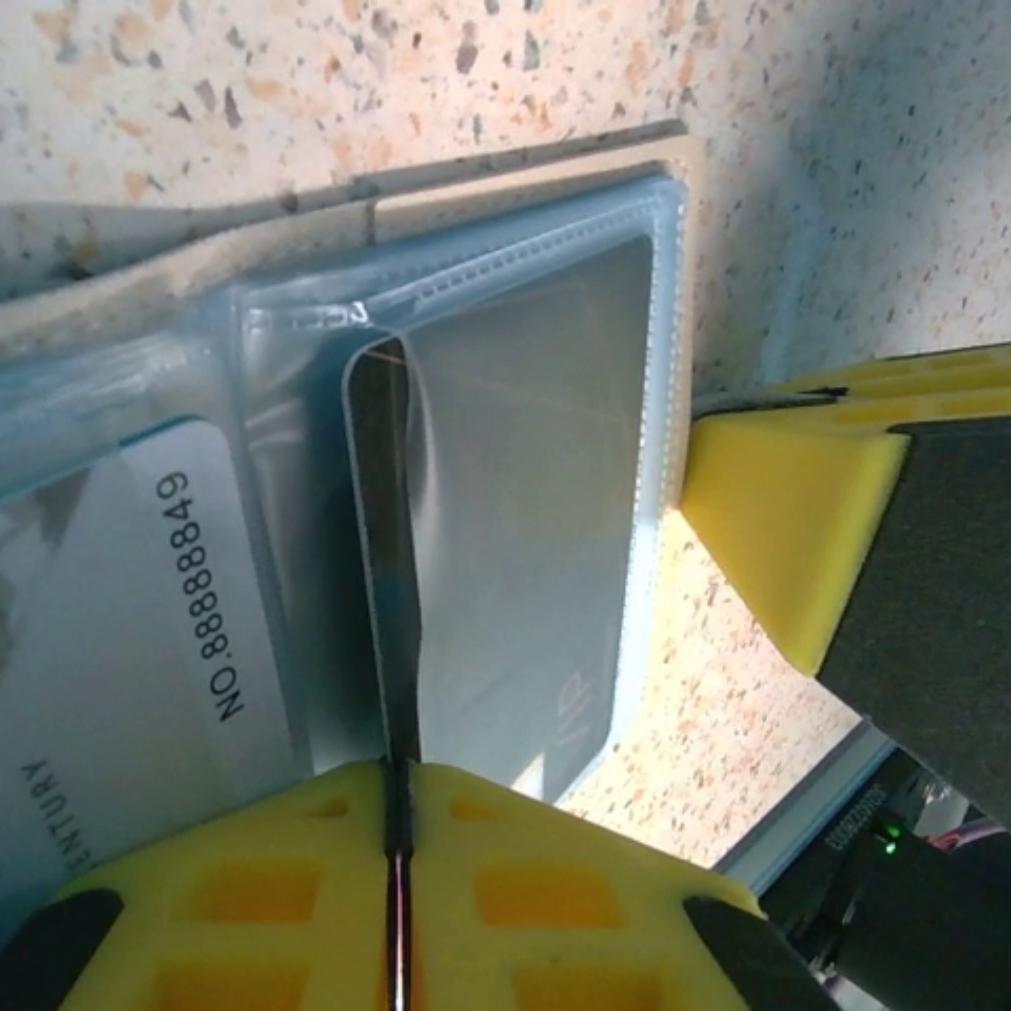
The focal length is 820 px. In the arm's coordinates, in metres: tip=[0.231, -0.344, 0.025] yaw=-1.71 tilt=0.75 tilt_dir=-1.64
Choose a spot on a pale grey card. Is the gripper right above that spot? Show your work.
Pale grey card: pixel (32, 696)
Where the gripper would land: (322, 742)
Gap right in the picture: about -0.035 m
Gap up in the picture: about 0.031 m
Picture right, in the arm's axes = (cos(yaw), sin(yaw)) = (cos(-1.71), sin(-1.71)) = (-0.139, -0.990)
Picture up, in the arm's axes = (-sin(yaw), cos(yaw)) = (0.990, -0.139)
Move = gap right * picture right + gap up * picture up = -0.035 * (-0.139, -0.990) + 0.031 * (0.990, -0.139) = (0.036, 0.030) m
New position = tip + move = (0.231, -0.344) + (0.036, 0.030) = (0.267, -0.314) m
Length of the move = sqrt(0.036^2 + 0.030^2) = 0.047 m
Lined up (within 0.02 m)? 0.047 >= 0.02, so no
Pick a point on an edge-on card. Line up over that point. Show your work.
Edge-on card: pixel (386, 548)
Where the gripper would land: (322, 742)
Gap right in the picture: about 0.000 m
Gap up in the picture: about 0.032 m
Picture right, in the arm's axes = (cos(yaw), sin(yaw)) = (cos(-1.71), sin(-1.71)) = (-0.139, -0.990)
Picture up, in the arm's axes = (-sin(yaw), cos(yaw)) = (0.990, -0.139)
Move = gap right * picture right + gap up * picture up = 0.000 * (-0.139, -0.990) + 0.032 * (0.990, -0.139) = (0.032, -0.004) m
New position = tip + move = (0.231, -0.344) + (0.032, -0.004) = (0.263, -0.348) m
Length of the move = sqrt(0.032^2 + (-0.004)^2) = 0.032 m
Already lined up (within 0.02 m)? 0.032 >= 0.02, so no
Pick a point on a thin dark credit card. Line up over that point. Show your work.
Thin dark credit card: pixel (386, 590)
Where the gripper would land: (322, 742)
Gap right in the picture: about -0.001 m
Gap up in the picture: about 0.028 m
Picture right, in the arm's axes = (cos(yaw), sin(yaw)) = (cos(-1.71), sin(-1.71)) = (-0.139, -0.990)
Picture up, in the arm's axes = (-sin(yaw), cos(yaw)) = (0.990, -0.139)
Move = gap right * picture right + gap up * picture up = -0.001 * (-0.139, -0.990) + 0.028 * (0.990, -0.139) = (0.028, -0.003) m
New position = tip + move = (0.231, -0.344) + (0.028, -0.003) = (0.259, -0.347) m
Length of the move = sqrt(0.028^2 + (-0.003)^2) = 0.028 m
Already lined up (within 0.02 m)? 0.028 >= 0.02, so no
